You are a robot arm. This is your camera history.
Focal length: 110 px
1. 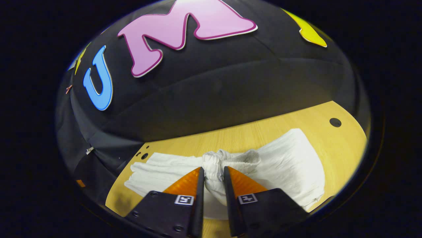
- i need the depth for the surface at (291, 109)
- Estimated at 0.375 metres.
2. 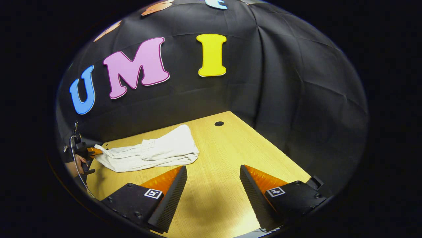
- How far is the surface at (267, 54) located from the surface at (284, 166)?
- Just about 0.759 metres.
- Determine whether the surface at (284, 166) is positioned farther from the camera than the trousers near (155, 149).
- No.
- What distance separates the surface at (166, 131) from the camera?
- Depth: 0.663 metres.
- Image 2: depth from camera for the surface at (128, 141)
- 0.581 metres.
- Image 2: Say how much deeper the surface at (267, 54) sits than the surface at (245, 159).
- Roughly 0.139 metres.
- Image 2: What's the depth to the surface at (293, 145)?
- Around 0.658 metres.
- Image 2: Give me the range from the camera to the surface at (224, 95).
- Roughly 0.701 metres from the viewpoint.
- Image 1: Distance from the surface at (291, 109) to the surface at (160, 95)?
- 0.577 metres
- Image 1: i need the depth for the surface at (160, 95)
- About 0.394 metres.
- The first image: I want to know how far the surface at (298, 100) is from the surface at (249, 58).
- Looks like 0.289 metres.
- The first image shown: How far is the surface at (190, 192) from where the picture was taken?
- About 0.071 metres from the camera.
